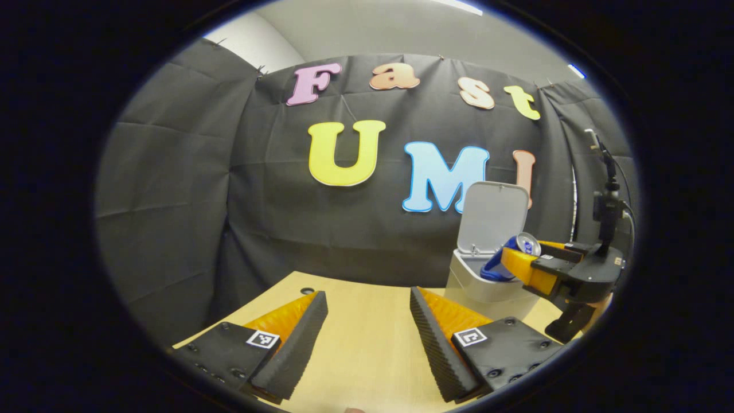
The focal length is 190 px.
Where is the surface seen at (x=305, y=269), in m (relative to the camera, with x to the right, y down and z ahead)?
(-0.298, 0.317, 0.844)

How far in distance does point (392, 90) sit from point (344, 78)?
274 mm

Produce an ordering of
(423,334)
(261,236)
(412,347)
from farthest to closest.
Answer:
(261,236)
(412,347)
(423,334)

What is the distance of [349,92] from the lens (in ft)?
2.37

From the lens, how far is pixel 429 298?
0.383 ft

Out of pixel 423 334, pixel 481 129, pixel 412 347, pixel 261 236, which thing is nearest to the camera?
pixel 423 334

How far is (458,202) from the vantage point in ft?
2.21

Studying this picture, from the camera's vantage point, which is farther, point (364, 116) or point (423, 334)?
point (364, 116)

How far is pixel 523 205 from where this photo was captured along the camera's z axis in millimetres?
388

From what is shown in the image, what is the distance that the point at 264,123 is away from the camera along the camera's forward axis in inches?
30.92

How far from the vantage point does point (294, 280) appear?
0.75m

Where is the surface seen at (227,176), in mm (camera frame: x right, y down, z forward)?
(-815, -247, 837)

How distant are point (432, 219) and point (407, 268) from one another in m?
0.27

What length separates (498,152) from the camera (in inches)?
24.21

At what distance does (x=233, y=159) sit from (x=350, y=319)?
1.08 meters

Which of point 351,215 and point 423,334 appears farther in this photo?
point 351,215

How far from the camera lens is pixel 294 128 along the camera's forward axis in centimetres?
77.2

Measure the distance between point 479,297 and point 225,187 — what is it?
122.7 cm

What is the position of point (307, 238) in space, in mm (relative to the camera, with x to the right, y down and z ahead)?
(-270, 132, 817)

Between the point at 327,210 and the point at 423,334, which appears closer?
the point at 423,334

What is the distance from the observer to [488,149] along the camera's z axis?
627 millimetres

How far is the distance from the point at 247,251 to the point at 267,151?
24.74 inches

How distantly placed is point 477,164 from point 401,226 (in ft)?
1.48
